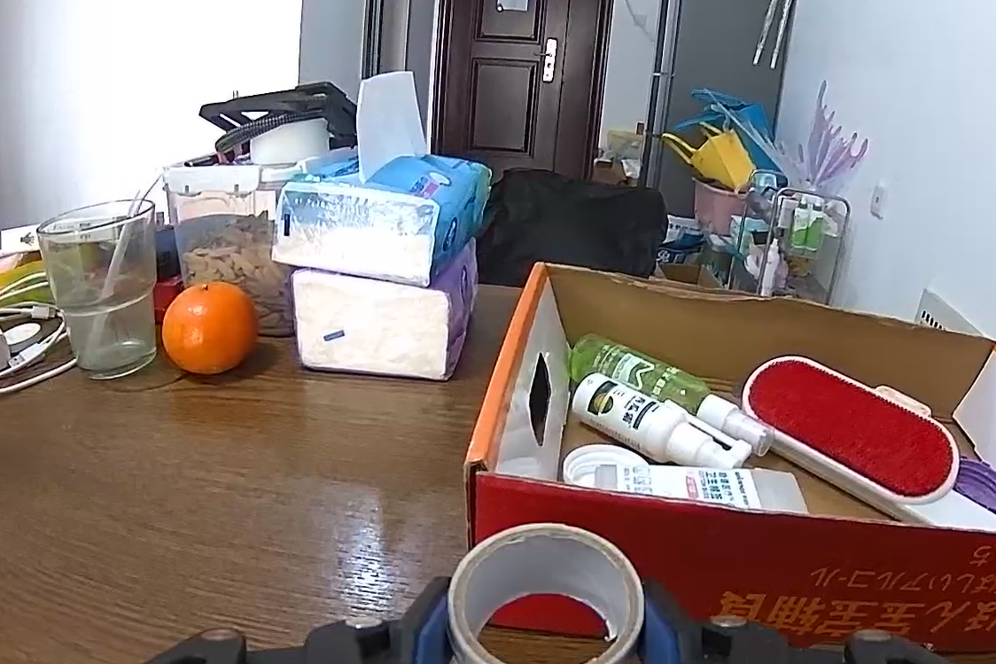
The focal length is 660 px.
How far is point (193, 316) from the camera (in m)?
0.362
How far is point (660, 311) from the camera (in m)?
0.403
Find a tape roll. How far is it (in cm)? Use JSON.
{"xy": [530, 558], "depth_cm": 15.5}
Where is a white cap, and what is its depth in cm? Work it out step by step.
Location: (717, 410)
Edge pixels: (703, 402), (769, 445)
Apparent size = √((769 - 703)² + (445 - 402)²) = 79 px
Real size ≈ 4.3 cm
Depth = focal length · real size / apparent size = 660 · 4.3 / 79 = 35.9 cm
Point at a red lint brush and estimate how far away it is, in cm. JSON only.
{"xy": [840, 429], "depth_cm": 32.9}
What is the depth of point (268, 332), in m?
0.440
